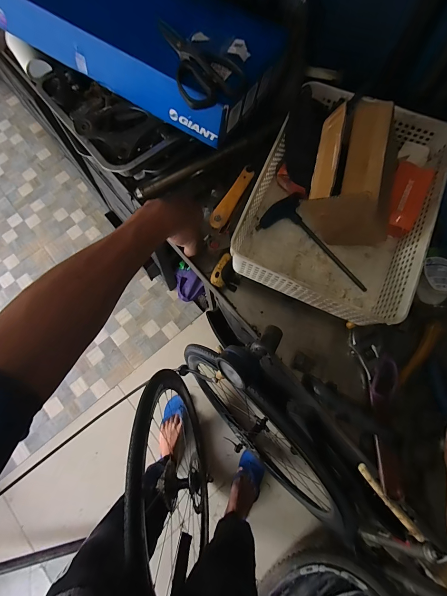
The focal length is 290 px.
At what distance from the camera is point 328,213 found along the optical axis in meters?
0.376

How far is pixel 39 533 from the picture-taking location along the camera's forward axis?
1.174 meters

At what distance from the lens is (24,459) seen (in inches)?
45.83

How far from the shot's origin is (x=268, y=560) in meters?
1.053

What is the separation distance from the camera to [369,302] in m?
0.445

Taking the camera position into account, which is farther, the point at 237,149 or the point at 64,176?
the point at 64,176

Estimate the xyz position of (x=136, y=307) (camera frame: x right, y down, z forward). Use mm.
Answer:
(-417, 47, 1372)

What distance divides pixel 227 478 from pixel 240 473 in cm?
6.3

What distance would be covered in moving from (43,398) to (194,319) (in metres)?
1.075

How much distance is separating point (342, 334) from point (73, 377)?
121.4cm

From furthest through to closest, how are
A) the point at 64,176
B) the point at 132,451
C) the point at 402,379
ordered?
the point at 64,176 → the point at 132,451 → the point at 402,379

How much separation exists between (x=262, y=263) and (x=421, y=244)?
8.72 inches

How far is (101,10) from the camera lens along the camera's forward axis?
45.0cm

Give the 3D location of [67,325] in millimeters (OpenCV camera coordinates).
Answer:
(-146, 26, 268)

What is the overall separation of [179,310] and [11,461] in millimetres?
902

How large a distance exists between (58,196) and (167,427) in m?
1.301

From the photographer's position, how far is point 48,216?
4.868 ft

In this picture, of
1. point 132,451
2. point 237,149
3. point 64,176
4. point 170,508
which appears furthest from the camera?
point 64,176

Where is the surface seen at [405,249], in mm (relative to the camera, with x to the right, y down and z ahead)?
(271, -72, 424)

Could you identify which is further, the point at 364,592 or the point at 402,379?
the point at 364,592

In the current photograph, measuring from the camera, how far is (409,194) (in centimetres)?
43.7

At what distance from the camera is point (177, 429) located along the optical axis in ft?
3.834

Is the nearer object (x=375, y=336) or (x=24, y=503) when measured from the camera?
(x=375, y=336)
